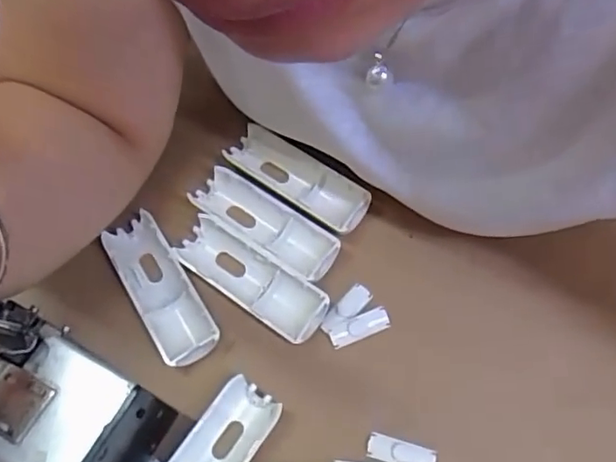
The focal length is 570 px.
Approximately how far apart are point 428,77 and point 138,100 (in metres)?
0.165

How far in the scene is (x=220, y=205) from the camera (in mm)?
365

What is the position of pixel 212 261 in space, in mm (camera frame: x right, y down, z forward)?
(-59, 19, 352)

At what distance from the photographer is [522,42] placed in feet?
0.634

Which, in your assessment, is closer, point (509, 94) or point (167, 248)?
point (509, 94)

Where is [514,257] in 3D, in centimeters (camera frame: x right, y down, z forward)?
(13.2, 1.7, 36.2)

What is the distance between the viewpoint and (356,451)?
0.998ft

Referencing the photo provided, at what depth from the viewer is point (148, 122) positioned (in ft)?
1.059

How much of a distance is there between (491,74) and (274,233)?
178mm

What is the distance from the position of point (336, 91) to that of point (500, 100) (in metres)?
0.078

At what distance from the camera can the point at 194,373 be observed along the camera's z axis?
12.74 inches

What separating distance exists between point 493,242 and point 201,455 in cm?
21.7

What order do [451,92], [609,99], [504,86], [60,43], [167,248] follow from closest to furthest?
[609,99]
[504,86]
[451,92]
[60,43]
[167,248]

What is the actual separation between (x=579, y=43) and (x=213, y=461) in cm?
25.6

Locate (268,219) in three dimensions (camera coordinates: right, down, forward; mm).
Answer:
(-25, -7, 355)

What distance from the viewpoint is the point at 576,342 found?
13.64 inches

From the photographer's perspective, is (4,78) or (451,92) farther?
(4,78)

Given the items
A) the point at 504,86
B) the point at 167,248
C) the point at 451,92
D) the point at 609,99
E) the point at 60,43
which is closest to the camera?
the point at 609,99

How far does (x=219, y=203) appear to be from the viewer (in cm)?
36.5

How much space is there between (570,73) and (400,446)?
205mm

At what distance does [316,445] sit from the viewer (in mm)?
305

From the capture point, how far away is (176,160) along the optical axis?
37.7cm

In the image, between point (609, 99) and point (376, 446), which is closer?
point (609, 99)
